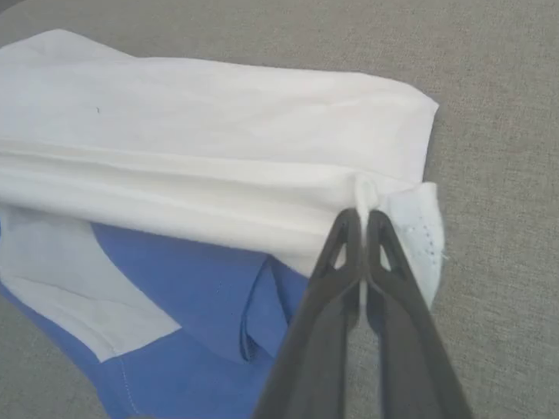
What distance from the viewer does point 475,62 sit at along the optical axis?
0.768 feet

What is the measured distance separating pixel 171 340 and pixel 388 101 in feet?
0.592

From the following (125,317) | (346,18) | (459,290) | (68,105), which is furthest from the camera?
(346,18)

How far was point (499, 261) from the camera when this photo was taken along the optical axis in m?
0.170

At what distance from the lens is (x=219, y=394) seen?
0.639 feet

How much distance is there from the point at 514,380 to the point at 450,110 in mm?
153

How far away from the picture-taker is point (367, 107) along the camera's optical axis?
218mm

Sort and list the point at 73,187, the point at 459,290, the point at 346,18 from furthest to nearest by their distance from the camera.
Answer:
1. the point at 346,18
2. the point at 73,187
3. the point at 459,290

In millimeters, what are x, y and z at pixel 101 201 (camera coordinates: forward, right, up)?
(183, -77, 4)

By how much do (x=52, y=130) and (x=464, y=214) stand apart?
24.2 centimetres

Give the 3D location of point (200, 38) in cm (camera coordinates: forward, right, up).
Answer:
(35.4, -7.1, 15.6)

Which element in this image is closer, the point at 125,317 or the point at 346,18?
the point at 125,317

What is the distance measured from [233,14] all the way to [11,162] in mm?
238

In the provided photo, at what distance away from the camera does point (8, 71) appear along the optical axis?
289 mm

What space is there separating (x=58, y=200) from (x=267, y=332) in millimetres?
115

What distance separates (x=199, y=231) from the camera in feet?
0.529

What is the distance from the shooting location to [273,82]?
0.249m

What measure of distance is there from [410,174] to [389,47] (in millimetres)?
128

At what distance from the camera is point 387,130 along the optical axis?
0.207m

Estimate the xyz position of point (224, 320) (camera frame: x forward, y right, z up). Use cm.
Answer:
(19.0, -2.5, -5.2)

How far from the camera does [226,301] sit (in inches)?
7.63

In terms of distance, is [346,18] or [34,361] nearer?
[34,361]

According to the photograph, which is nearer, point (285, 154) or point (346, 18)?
point (285, 154)
